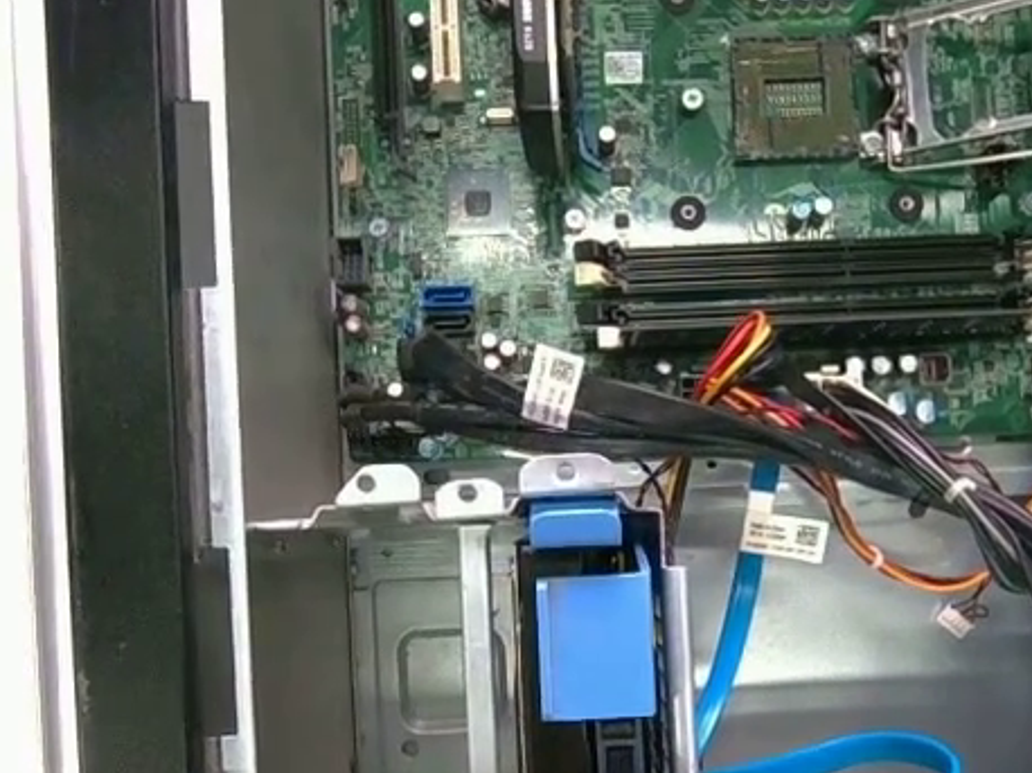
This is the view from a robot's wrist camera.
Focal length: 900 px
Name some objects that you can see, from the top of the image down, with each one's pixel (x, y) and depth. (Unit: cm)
1. blue plastic latch: [562, 523], 15.8 cm
2. blue plastic latch: [595, 632], 16.2 cm

